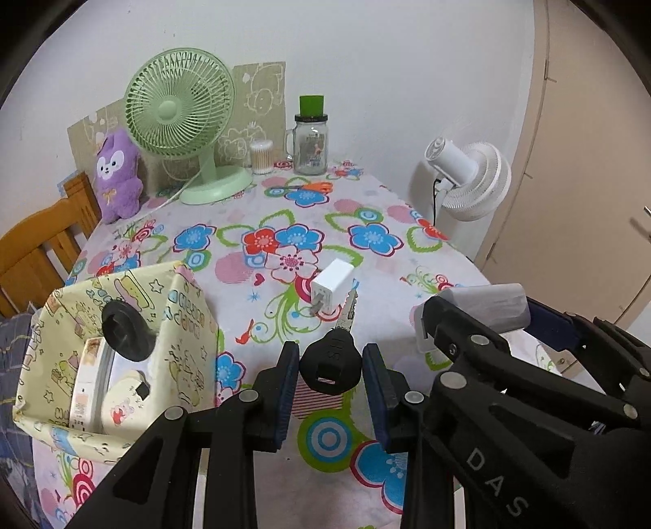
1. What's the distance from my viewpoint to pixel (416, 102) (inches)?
23.5 inches
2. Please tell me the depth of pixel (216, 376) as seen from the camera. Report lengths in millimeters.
214 millimeters
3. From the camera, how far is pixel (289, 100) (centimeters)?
50.3 centimeters
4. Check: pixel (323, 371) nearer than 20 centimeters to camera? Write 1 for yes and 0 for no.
1
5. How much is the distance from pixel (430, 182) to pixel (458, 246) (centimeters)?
53.0 centimeters
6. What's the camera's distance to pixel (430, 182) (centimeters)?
84.6 centimeters
